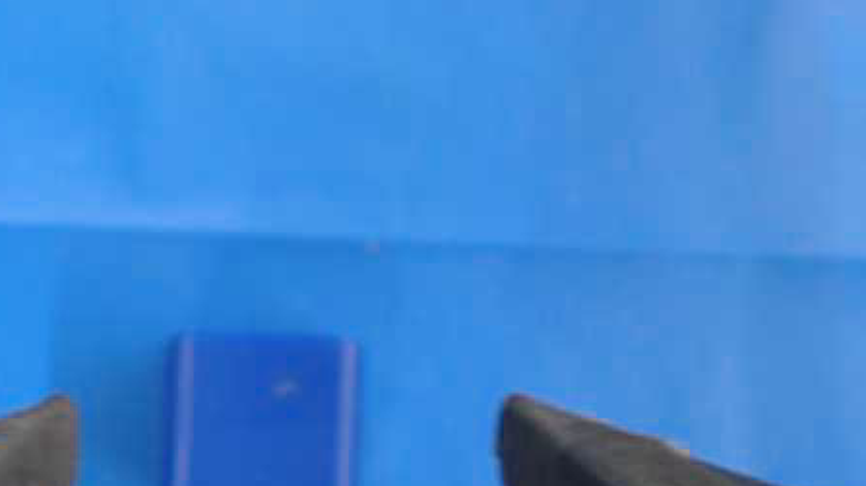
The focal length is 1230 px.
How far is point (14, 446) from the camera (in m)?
0.140
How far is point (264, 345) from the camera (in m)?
0.259
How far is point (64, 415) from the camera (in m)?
0.161
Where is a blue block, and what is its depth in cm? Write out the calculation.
Position in the image: (258, 405)
Edge pixels: (168, 431), (356, 435)
Size in the image = √((356 − 168)² + (435 − 431)²) = 188 px
Actual size ≈ 3.9 cm
Distance from the camera = focal length × actual size ÷ size in the image = 1230 × 3.9 ÷ 188 = 25.5 cm
